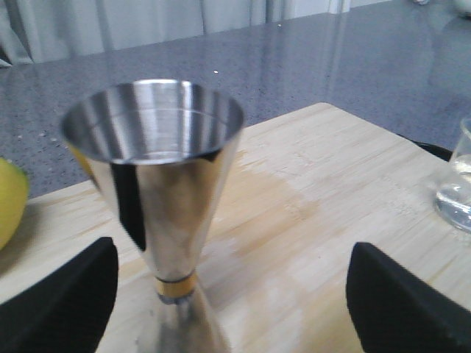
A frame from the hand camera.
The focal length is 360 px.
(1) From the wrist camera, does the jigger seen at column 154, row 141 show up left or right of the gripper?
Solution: Left
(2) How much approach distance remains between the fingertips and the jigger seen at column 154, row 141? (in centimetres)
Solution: Around 1.3 centimetres
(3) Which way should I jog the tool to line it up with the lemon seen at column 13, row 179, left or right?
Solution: Left
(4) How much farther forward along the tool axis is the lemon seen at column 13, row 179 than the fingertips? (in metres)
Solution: Around 0.078 metres
